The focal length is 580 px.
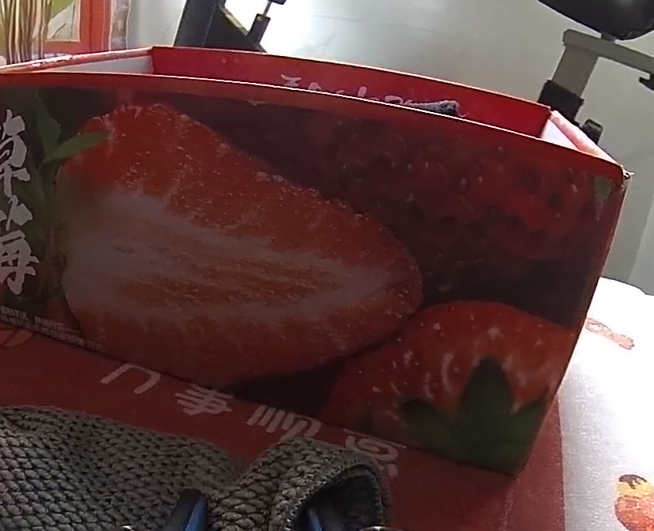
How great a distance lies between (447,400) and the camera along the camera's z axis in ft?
0.71

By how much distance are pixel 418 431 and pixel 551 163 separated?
0.376 feet

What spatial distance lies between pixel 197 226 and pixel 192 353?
57mm

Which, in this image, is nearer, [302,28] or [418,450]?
[418,450]

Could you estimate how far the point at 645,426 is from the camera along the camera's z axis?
0.27m

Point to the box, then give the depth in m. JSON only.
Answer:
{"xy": [267, 258], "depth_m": 0.215}

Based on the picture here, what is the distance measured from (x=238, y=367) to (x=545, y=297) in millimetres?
124

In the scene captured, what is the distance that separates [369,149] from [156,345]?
125 mm

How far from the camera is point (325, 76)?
40.7cm

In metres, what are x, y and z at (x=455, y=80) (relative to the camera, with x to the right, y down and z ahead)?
(0.254, -0.367, 1.100)

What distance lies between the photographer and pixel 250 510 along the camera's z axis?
4.72 inches

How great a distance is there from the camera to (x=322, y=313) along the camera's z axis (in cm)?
21.8

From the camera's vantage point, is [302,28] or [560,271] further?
[302,28]

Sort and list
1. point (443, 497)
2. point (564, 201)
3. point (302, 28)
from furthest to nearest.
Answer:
point (302, 28) → point (443, 497) → point (564, 201)

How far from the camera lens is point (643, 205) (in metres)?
1.05

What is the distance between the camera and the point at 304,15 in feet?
3.77

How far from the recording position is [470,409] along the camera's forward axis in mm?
215

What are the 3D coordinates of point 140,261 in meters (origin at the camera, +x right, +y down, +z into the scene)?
(-0.075, -0.003, 0.232)
